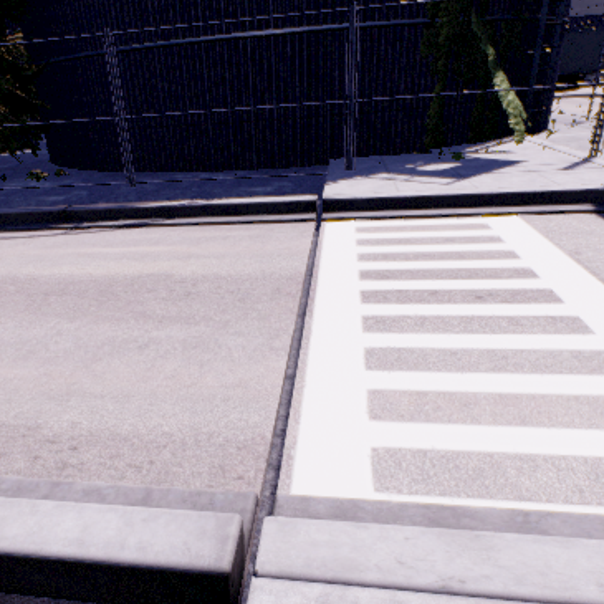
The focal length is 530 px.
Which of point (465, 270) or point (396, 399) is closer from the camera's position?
point (396, 399)

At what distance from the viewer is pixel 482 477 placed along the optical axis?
298cm

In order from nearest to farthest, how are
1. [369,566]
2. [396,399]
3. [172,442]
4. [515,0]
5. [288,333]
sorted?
[369,566] → [172,442] → [396,399] → [288,333] → [515,0]

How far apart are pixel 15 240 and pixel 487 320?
7.47 metres

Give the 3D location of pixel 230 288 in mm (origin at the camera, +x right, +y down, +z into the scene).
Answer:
(-835, -115, 6013)

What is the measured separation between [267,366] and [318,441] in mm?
1082

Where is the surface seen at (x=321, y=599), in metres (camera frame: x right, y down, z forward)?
(0.07, 1.14, 1.91)

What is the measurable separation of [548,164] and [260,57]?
22.2ft

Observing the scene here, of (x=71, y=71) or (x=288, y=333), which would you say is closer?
(x=288, y=333)

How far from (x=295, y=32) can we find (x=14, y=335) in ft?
34.7

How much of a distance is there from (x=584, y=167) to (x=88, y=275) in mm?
9105

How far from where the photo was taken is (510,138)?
1600 centimetres

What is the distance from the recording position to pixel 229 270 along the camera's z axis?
6.64 m

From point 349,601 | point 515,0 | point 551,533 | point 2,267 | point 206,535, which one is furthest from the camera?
point 515,0

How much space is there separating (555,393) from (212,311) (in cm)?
311

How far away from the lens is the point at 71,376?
4.12 metres

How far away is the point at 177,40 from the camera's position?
13.2 m

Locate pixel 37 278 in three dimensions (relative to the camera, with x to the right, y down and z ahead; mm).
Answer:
(-3449, -279, 6590)

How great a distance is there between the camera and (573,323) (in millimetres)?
4915

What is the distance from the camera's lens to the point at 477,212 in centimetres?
872

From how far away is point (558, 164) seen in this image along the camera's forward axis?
37.1 feet

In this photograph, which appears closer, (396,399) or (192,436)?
(192,436)

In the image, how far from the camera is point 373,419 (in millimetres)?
3524
